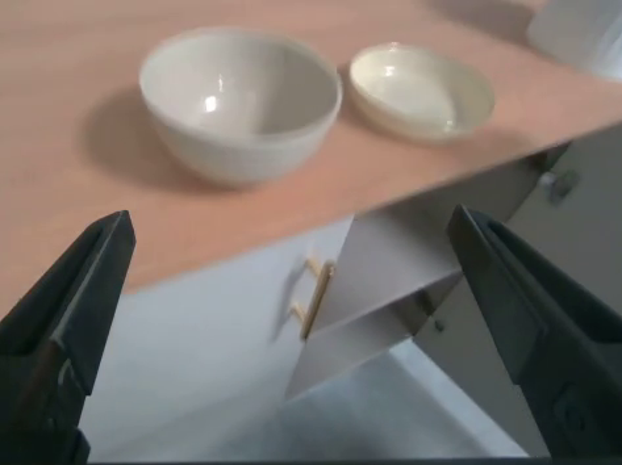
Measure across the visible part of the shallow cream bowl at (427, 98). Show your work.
True span ≈ 14.4 cm
Edge pixels: (350, 68), (486, 121)
Span in pixels = sqrt((486 - 350)^2 + (121 - 68)^2) = 146 px
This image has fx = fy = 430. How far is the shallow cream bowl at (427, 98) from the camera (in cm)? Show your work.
Depth = focal length * true span / span in pixels = 430 * 14.4 / 146 = 42.4 cm
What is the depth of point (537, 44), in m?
0.605
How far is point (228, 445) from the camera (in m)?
0.889
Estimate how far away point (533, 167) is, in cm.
61.9
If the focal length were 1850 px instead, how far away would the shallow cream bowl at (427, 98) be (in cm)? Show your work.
Depth = focal length * true span / span in pixels = 1850 * 14.4 / 146 = 182.5 cm
